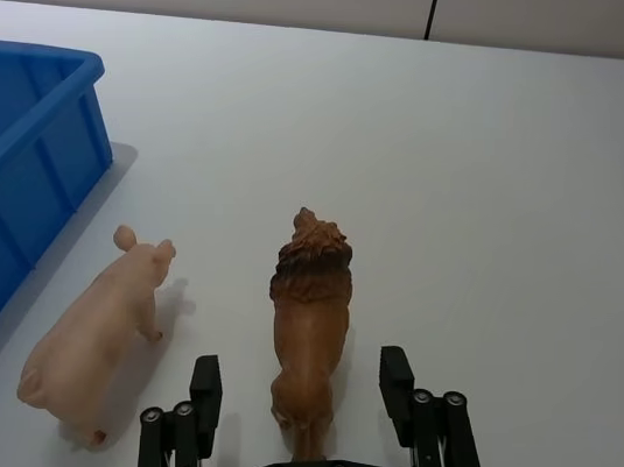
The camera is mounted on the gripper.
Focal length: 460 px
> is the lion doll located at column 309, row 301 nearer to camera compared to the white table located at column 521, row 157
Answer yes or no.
Yes.
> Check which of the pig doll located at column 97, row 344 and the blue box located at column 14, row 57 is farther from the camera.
blue box
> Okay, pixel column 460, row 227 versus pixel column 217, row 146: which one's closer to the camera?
pixel column 460, row 227
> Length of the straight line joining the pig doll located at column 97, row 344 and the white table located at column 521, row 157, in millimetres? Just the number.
319
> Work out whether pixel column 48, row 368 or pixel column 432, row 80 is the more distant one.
pixel column 432, row 80
